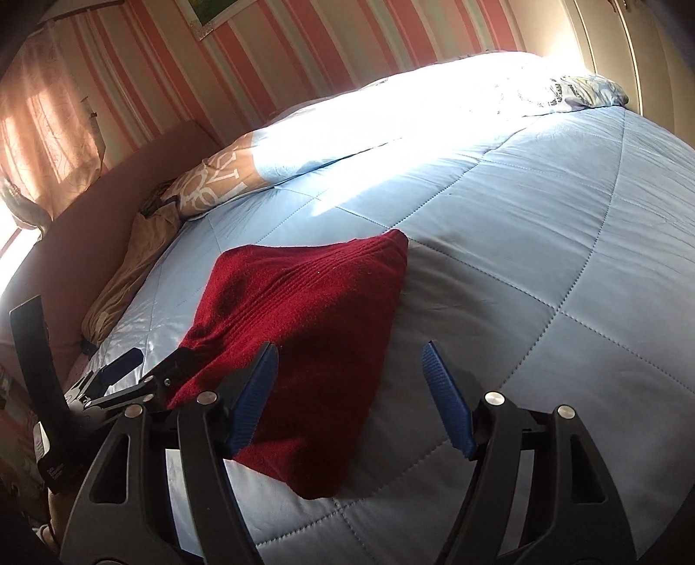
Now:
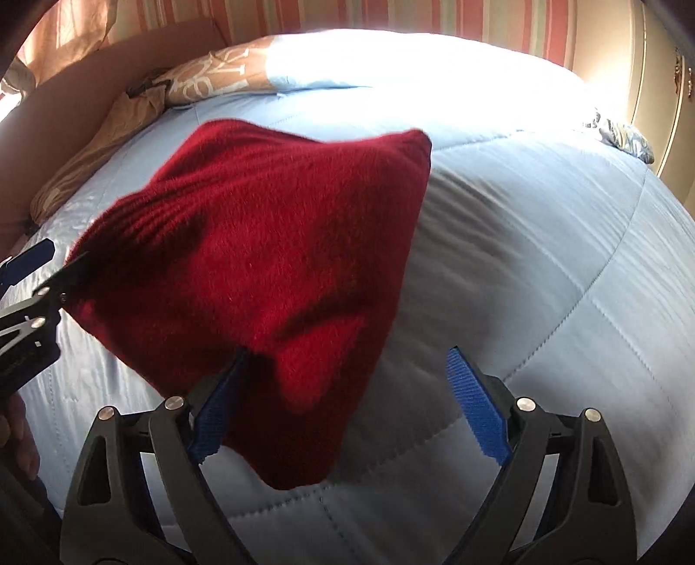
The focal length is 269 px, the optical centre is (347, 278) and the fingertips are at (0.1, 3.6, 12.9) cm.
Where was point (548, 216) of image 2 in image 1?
[517, 239]
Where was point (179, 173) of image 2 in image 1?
[226, 309]
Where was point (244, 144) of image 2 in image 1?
[263, 267]
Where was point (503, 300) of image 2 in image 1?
[476, 349]
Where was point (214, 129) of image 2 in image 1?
[235, 259]
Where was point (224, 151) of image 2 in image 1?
[251, 279]
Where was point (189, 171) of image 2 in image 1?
[233, 306]
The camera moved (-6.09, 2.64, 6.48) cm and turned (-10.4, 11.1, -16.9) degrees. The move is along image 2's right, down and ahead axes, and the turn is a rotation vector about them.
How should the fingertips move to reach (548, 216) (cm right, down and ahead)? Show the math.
Match in image 1: (517, 239)
Lens distortion: too large to triangulate
Estimated depth: about 22.2 cm
Right of the camera: about 21.4 cm
Down from the camera: about -6.7 cm
Offset = (right, down, depth) - fingertips = (21.4, -6.7, 22.2) - (0.1, 3.6, 12.9) = (21.3, -10.3, 9.3) cm
Is that point where the fingertips would close? no
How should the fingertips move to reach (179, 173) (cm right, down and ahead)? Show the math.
Match in image 1: (226, 309)
Lens distortion: too large to triangulate
Estimated depth: about 16.0 cm
Right of the camera: about -12.5 cm
Down from the camera: about -7.8 cm
Offset = (right, down, depth) - fingertips = (-12.5, -7.8, 16.0) - (0.1, 3.6, 12.9) = (-12.6, -11.4, 3.1) cm
Is that point where the fingertips would close? no
